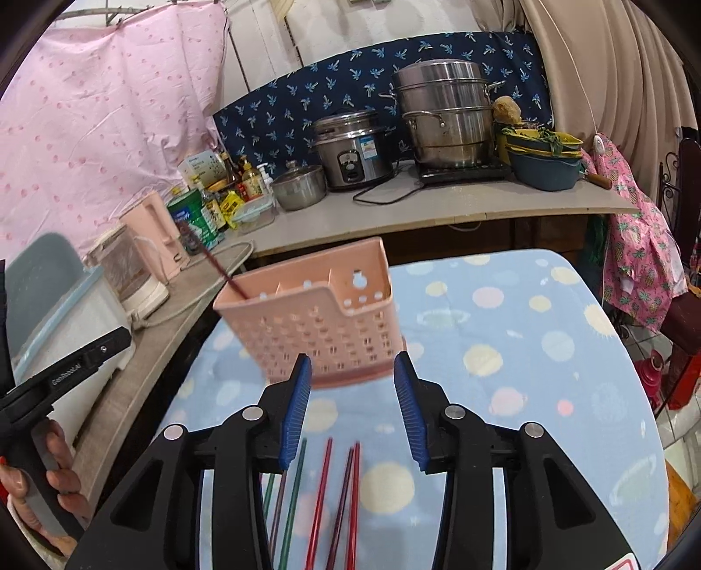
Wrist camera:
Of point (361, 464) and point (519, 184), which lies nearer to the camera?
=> point (361, 464)
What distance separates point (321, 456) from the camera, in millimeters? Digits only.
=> 250
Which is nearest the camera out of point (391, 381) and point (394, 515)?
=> point (394, 515)
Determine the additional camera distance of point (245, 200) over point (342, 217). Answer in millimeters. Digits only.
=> 300
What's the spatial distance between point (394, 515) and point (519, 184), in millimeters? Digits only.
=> 790
